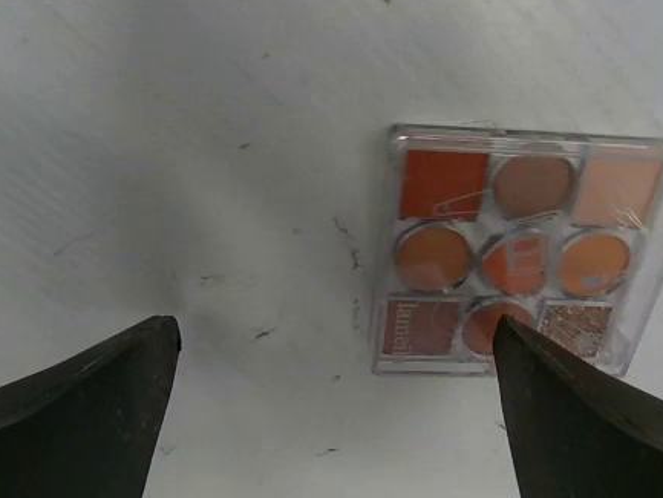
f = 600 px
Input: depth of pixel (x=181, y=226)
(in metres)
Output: 0.146
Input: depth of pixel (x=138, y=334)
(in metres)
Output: 0.127
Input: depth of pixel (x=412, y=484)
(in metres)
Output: 0.200
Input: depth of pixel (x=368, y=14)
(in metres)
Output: 0.121
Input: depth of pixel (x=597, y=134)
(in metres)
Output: 0.135
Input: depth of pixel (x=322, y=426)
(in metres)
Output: 0.184
